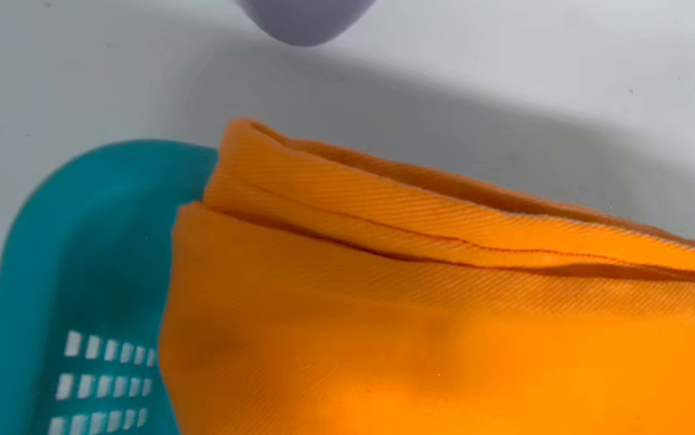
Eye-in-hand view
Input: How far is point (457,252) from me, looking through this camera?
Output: 14.5 cm or so.
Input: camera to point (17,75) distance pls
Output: Close to 26.5 cm.
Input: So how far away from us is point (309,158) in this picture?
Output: Approximately 13.5 cm.
